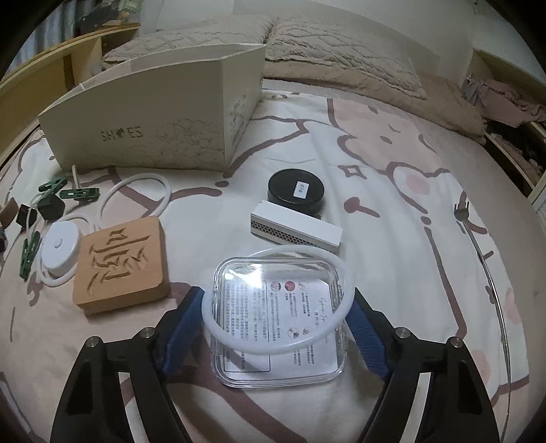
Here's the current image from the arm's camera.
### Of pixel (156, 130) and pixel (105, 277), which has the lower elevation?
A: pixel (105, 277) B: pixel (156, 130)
A

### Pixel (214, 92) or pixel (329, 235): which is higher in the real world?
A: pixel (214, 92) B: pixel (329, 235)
A

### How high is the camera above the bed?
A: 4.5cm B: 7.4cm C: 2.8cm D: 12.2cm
D

